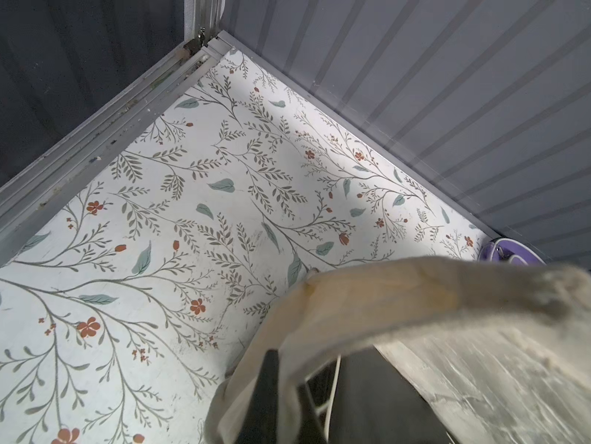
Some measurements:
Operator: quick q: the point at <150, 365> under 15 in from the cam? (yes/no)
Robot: yes
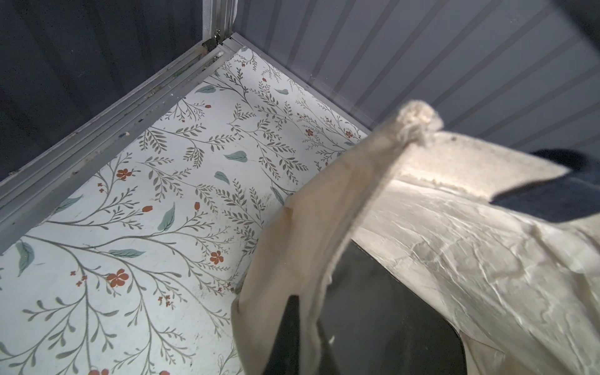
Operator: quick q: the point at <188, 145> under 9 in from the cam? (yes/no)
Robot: no
